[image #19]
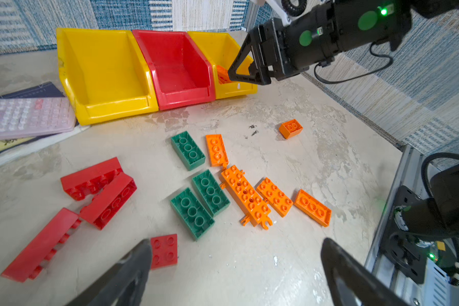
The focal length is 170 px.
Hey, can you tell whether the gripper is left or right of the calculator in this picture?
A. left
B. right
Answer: B. right
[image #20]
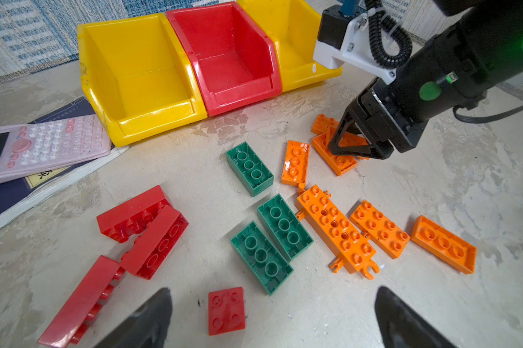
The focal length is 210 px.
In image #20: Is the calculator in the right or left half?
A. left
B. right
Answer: A. left
